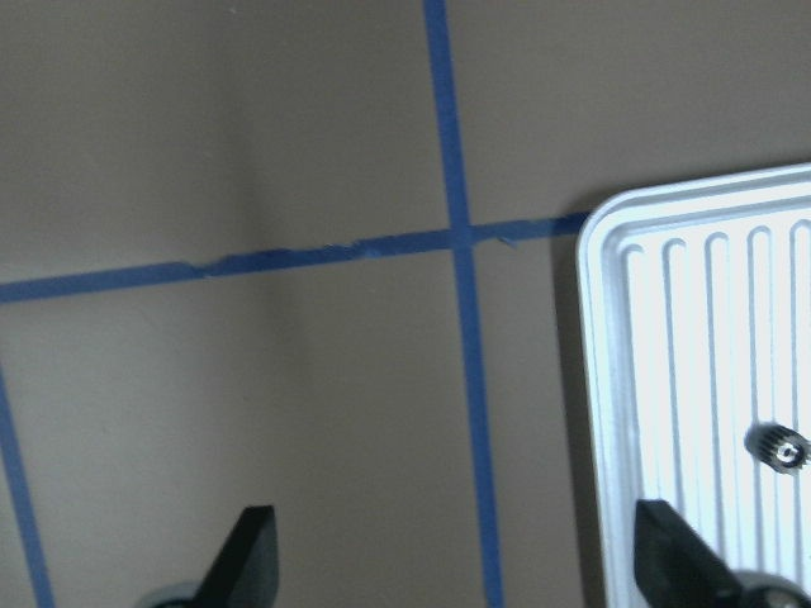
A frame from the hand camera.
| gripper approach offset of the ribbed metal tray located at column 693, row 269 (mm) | 125 |
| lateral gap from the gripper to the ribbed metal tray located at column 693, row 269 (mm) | 124 to the right |
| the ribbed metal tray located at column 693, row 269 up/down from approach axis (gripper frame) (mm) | 64 up |
